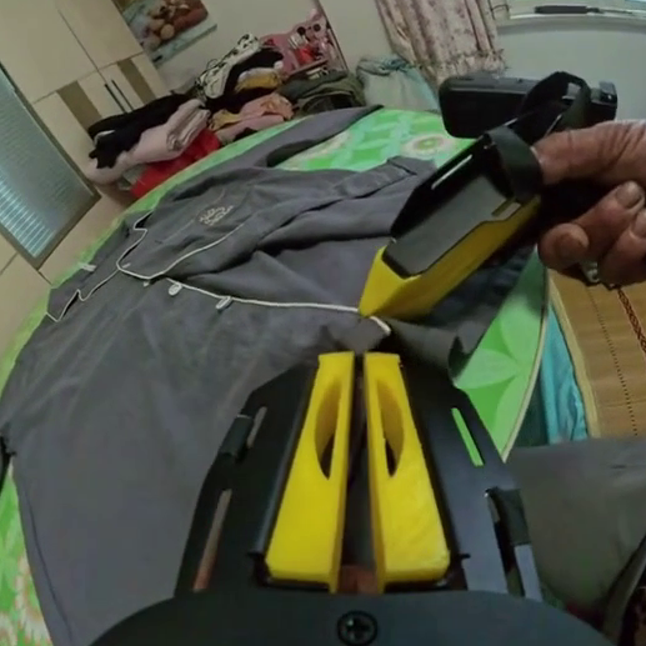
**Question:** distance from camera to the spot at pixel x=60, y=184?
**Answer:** About 1.21 metres

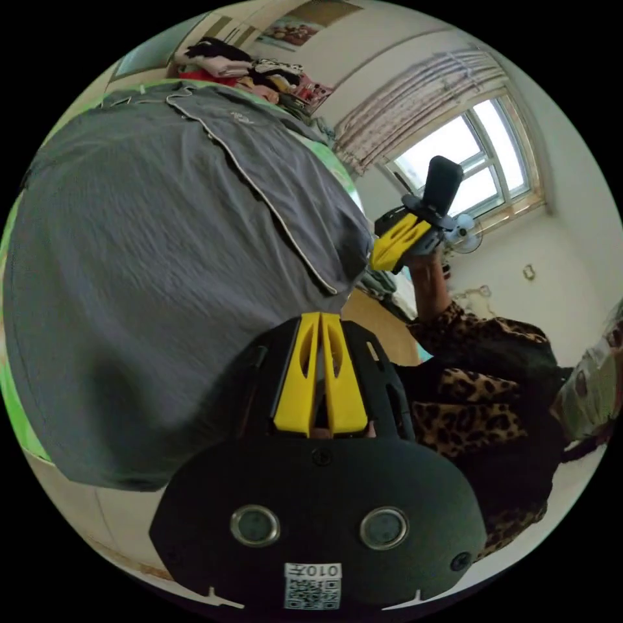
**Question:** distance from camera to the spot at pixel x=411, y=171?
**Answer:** About 1.83 metres

